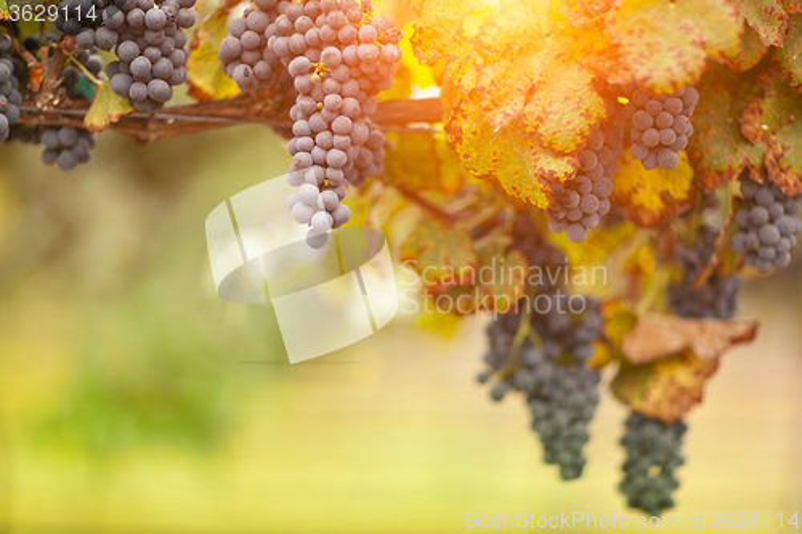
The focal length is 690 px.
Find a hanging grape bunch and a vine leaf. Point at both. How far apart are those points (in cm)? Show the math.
Hanging grape bunch: at (587, 186), depth: about 40.5 cm
Vine leaf: at (684, 337), depth: about 56.3 cm
Difference in the image plane: about 16.0 cm
Depth difference = 56.3 - 40.5 = 15.8 cm
Total distance = sqrt(difference in the image plane^2 + depth difference^2) = sqrt(16.0^2 + 15.8^2) = 22.5 cm
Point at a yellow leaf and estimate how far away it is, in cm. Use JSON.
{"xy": [209, 61], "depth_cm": 48.3}
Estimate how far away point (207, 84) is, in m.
0.488
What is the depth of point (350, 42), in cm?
39.0
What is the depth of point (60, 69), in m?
0.443
